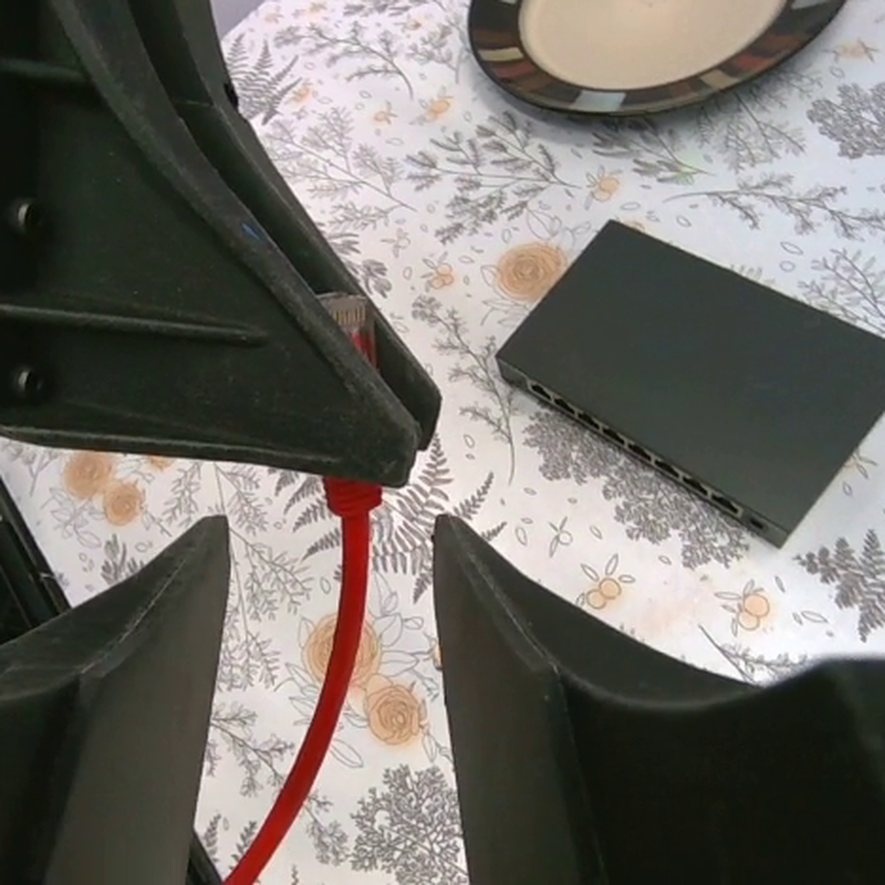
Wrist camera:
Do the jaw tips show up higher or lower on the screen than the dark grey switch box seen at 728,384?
The jaw tips are lower in the picture.

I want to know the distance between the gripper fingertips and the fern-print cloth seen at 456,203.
Around 0.369 metres to the fern-print cloth seen at 456,203.

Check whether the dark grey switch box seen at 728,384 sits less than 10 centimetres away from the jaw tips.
no

